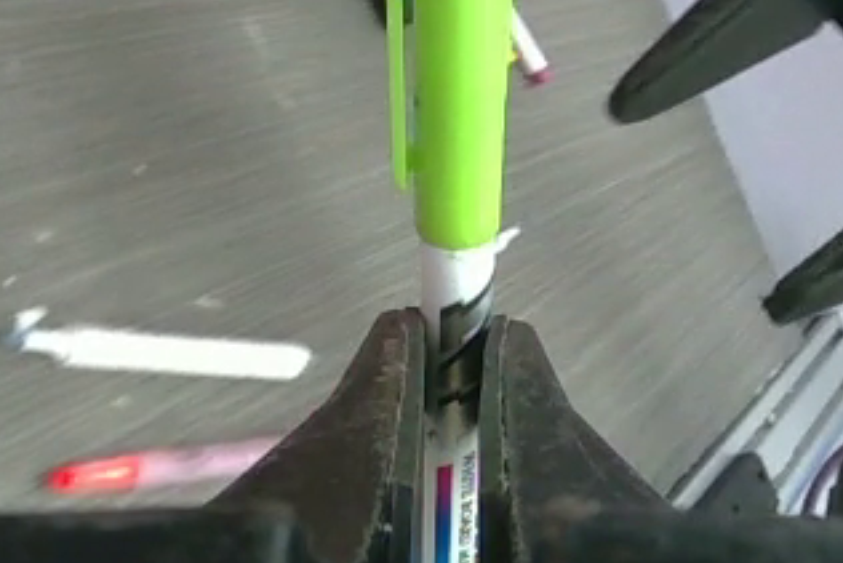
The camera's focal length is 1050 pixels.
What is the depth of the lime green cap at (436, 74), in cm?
12.6
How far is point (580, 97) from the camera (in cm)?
58.6
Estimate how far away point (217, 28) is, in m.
0.396
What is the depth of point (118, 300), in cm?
32.9
